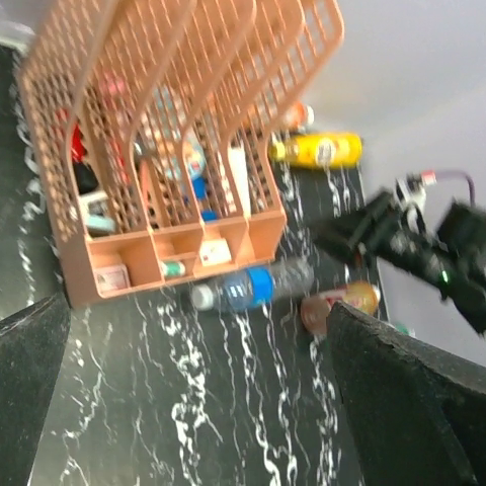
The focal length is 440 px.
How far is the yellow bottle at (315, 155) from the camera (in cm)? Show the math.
Actual span ≈ 7.0 cm
Edge pixels: (315, 133), (315, 169)
Span in the image = 169 - 133 = 36 px
Distance = focal length · actual span / span in the image = 440 · 7.0 / 36 = 85.6 cm
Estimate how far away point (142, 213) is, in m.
0.527
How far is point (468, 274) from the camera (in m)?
0.551
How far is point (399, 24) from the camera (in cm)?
68.2
